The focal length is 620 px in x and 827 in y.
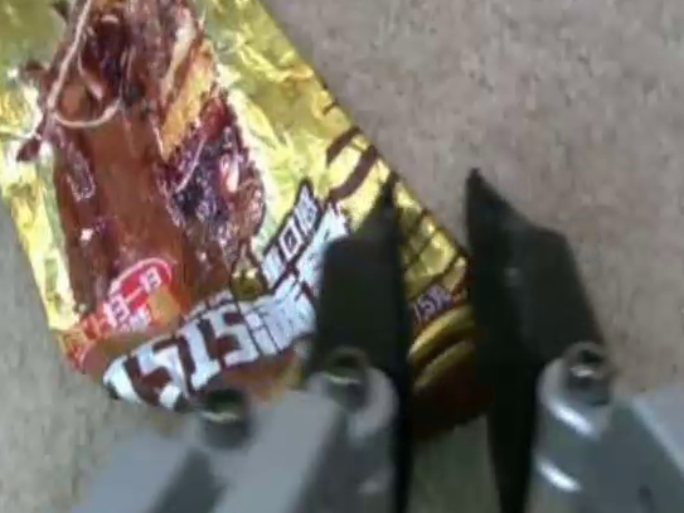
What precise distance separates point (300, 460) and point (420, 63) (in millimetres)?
100

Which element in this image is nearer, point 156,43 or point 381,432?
point 381,432

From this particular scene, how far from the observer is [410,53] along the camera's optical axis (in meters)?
0.153

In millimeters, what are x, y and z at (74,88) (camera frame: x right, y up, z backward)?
(-68, 32, -160)

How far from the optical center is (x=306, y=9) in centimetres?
17.0

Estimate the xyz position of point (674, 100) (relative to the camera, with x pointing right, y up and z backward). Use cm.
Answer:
(6.9, 2.4, -12.4)

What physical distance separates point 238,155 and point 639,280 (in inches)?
3.32

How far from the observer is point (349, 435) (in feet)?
0.257

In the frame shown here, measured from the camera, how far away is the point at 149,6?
0.159 metres

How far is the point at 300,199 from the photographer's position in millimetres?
129

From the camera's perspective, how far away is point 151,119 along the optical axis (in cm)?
14.9

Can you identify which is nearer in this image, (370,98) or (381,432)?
(381,432)

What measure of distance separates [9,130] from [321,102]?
0.086 metres

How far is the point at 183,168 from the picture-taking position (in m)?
0.142

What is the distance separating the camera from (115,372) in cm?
13.8

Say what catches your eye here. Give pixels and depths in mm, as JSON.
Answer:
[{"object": "shiny gold-brown wrapper", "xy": [135, 145], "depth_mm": 149}]

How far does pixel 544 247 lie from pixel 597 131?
0.125 feet
